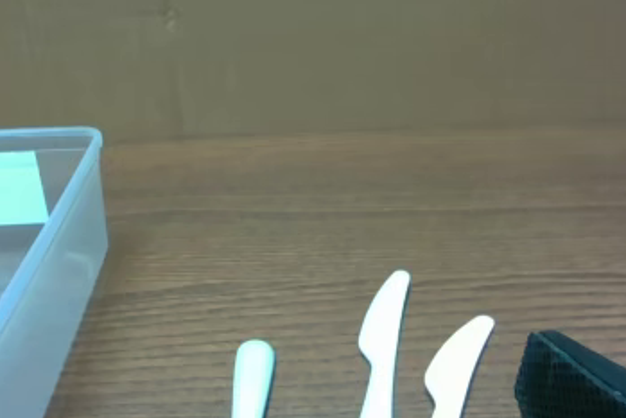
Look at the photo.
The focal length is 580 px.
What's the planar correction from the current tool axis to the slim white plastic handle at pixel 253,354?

10 mm right, 183 mm down

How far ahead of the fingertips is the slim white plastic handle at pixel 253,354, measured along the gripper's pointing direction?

194 mm

